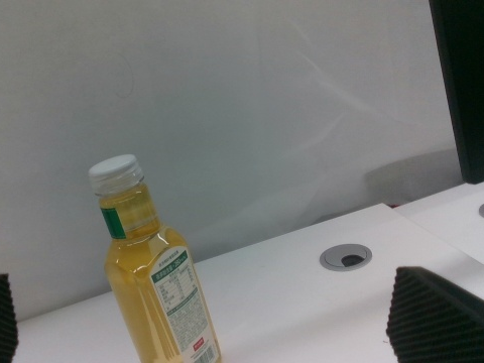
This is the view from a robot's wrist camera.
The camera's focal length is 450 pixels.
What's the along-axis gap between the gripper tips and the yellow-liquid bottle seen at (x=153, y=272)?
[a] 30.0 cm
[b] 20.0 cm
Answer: [b]
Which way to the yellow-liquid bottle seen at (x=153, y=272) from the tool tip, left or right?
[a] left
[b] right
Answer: [a]
